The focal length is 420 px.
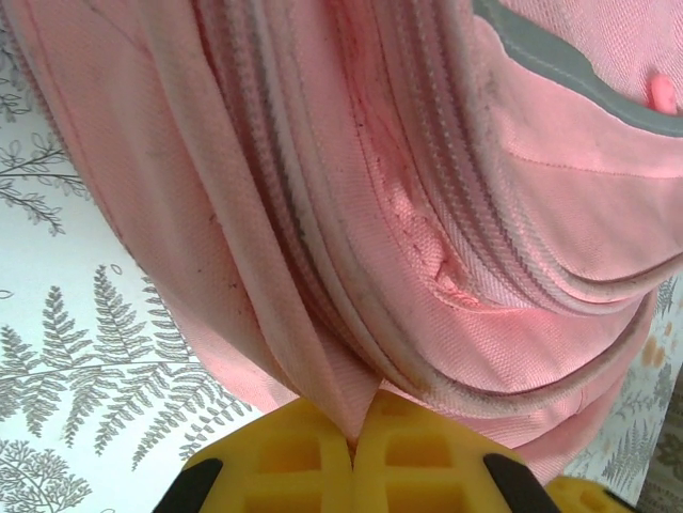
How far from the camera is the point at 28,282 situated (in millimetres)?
157

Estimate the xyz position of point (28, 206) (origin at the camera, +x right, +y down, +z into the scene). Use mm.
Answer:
(-118, -19, 154)

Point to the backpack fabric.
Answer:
[342, 374]

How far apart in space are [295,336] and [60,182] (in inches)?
5.43

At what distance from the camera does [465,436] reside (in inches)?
2.72

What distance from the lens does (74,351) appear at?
17.0 cm

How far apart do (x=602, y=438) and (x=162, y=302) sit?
0.52 m

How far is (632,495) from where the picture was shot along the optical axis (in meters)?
0.57

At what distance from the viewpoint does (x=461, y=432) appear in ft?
0.23

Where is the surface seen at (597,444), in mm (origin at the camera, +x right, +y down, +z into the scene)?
(290, 215, 474)

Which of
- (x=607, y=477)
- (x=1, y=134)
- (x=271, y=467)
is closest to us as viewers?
(x=271, y=467)

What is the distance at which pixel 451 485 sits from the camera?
59mm

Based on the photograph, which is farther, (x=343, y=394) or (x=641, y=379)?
(x=641, y=379)

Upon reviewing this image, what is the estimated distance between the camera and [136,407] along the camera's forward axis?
186 mm

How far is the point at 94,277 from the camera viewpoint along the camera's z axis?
0.17m

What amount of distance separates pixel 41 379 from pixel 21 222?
6.3 centimetres

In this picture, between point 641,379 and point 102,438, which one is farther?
point 641,379
